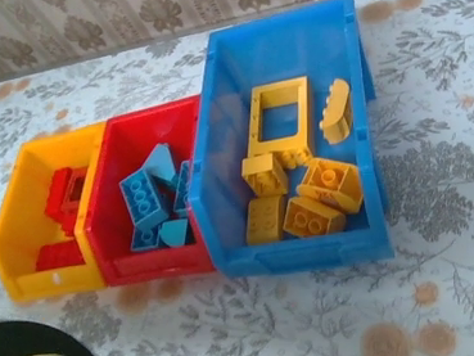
Q: Does the left side of the frame lie nearer to the blue bin near (312, 41) than the right side does?
A: No.
Q: Compared with panning left, does panning the camera right carry less or more chance of the blue bin near (312, 41) blocking the middle of the view?
A: More.
